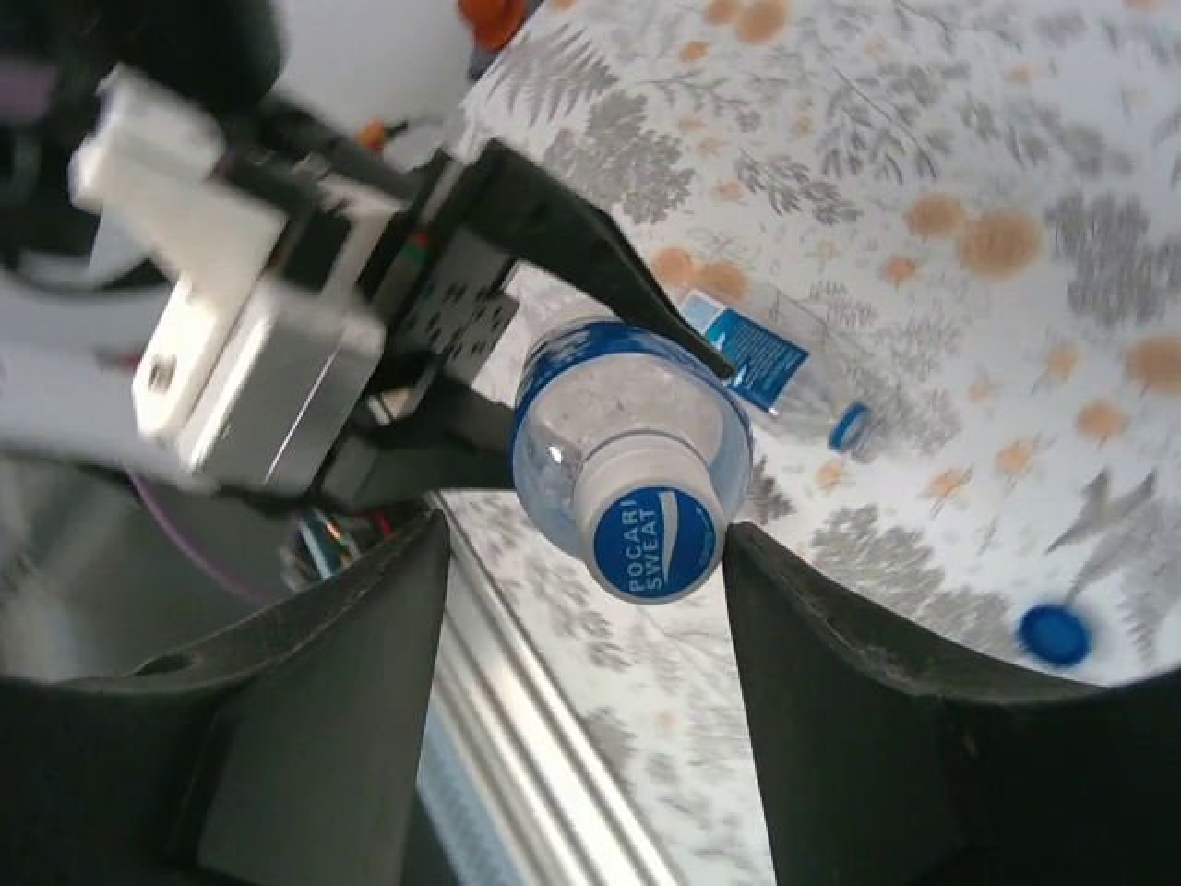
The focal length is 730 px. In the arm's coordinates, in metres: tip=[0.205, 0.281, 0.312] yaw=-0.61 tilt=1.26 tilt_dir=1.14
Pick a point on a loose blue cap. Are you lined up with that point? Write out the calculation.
Loose blue cap: at (1056, 634)
Where the gripper would land if it went straight down: (585, 533)
Gap right in the image ≈ 0.092 m
Gap up in the image ≈ -0.001 m
Image right, in the arm's axes = (cos(yaw), sin(yaw)) = (cos(-0.61), sin(-0.61)) = (0.820, -0.573)
Image up, in the arm's axes = (-sin(yaw), cos(yaw)) = (0.573, 0.820)
Move = gap right × image right + gap up × image up = 0.092 × (0.820, -0.573) + (-0.001) × (0.573, 0.820) = (0.075, -0.054) m
New position = tip + move = (0.205, 0.281) + (0.075, -0.054) = (0.280, 0.227) m
Length of the move = √(0.075² + (-0.054)²) = 0.092 m
Lined up (within 0.02 m)? 0.092 ≥ 0.02, so no
